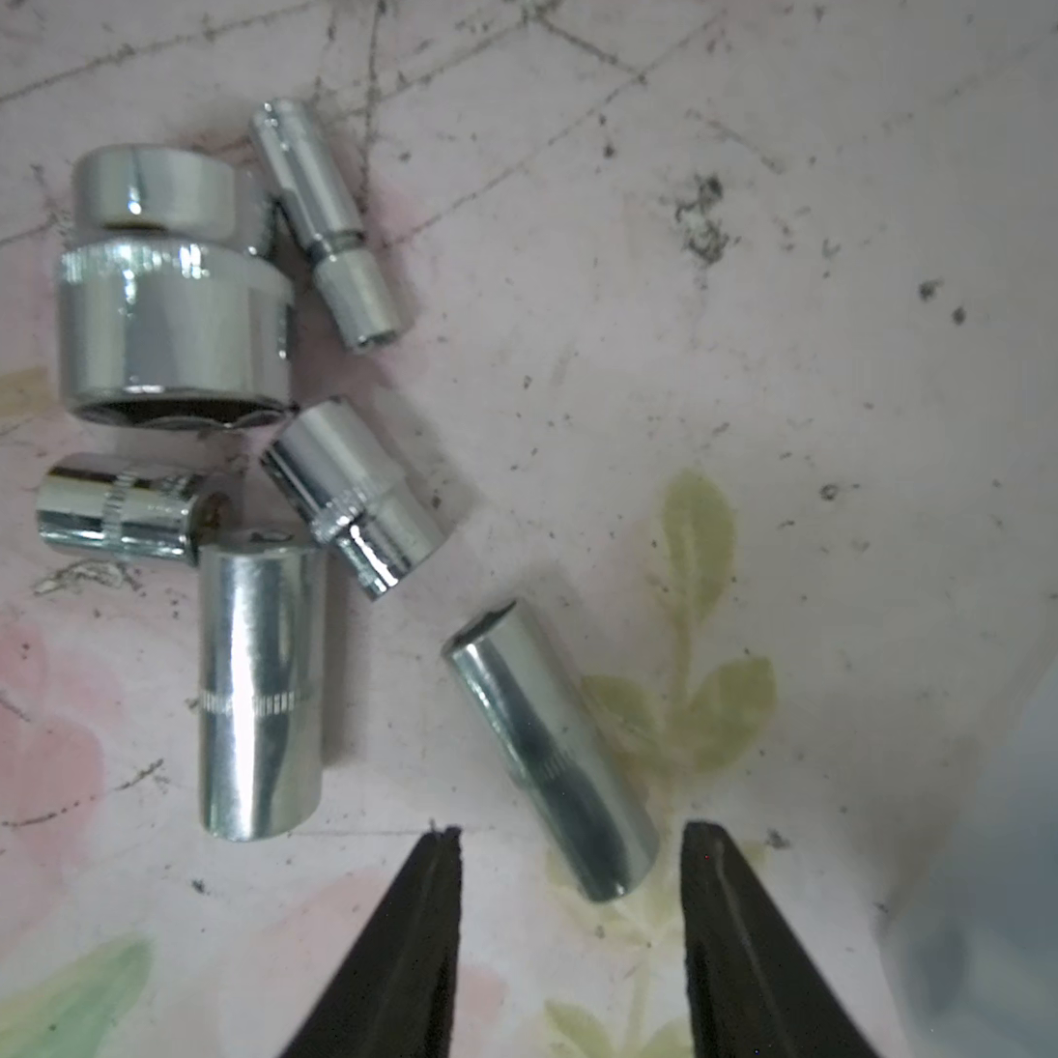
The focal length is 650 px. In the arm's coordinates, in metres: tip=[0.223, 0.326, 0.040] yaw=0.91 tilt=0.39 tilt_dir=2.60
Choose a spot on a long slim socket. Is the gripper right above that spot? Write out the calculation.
Long slim socket: pixel (549, 751)
Going straight down, the gripper lands at: (572, 816)
Gap right in the image ≈ -0.004 m
Gap up in the image ≈ 0.011 m
Image right, in the arm's axes = (cos(yaw), sin(yaw)) = (cos(0.91), sin(0.91)) = (0.614, 0.790)
Image up, in the arm's axes = (-sin(yaw), cos(yaw)) = (-0.790, 0.614)
Move = gap right · image right + gap up · image up = -0.004 · (0.614, 0.790) + 0.011 · (-0.790, 0.614) = (-0.011, 0.004) m
Goal = tip + move = (0.223, 0.326) + (-0.011, 0.004) = (0.212, 0.330) m
Distance to move = √((-0.011)² + 0.004²) = 0.012 m
Lined up (within 0.02 m)? 0.012 < 0.02, so yes
